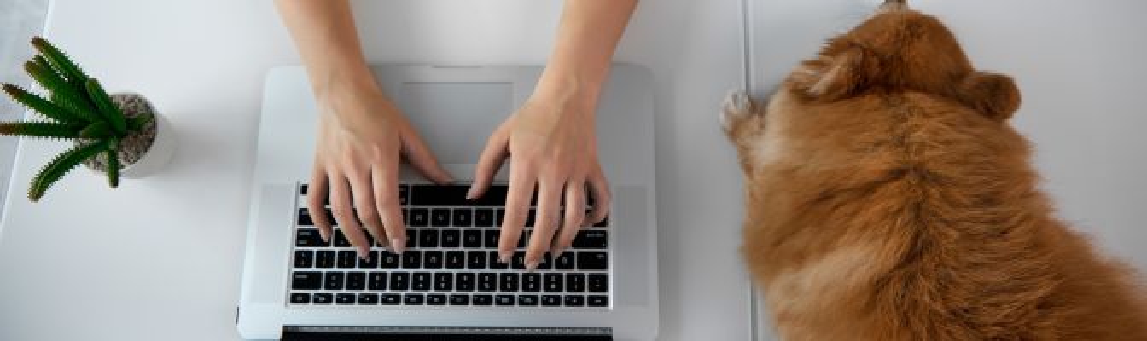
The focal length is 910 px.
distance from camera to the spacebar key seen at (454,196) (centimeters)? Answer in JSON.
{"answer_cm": 79.3}
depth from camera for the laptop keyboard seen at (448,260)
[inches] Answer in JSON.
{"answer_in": 30.8}
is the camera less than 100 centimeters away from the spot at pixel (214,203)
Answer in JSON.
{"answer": true}
